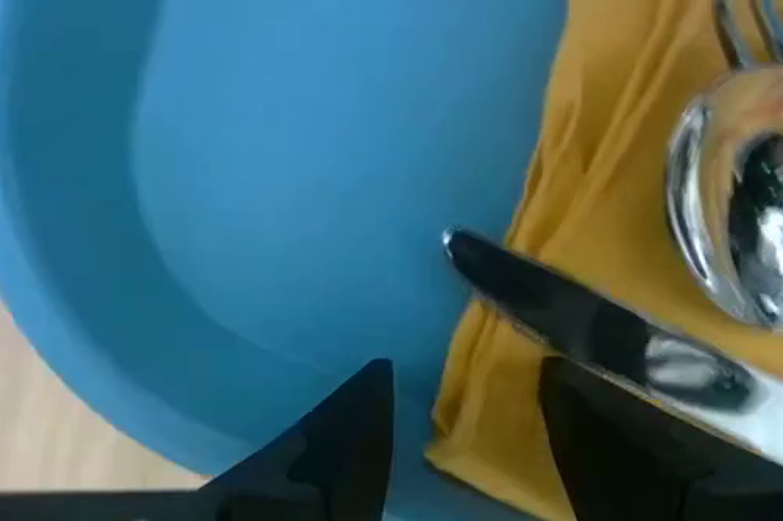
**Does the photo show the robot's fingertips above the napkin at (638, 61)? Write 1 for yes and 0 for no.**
0.

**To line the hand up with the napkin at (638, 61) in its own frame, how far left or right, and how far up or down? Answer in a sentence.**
In the gripper's own frame, pointing the fingers straight at the napkin at (638, 61) calls for a shift of 1.4 in right and 2.5 in up.

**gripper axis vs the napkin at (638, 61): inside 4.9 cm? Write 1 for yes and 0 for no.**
0

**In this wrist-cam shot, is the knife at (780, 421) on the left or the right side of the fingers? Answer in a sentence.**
To line up with the knife at (780, 421), the gripper must shift right.

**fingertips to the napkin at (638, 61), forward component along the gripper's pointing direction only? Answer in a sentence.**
Moving straight along its axis, the tool tip reaches the level of the napkin at (638, 61) after 0.6 in.

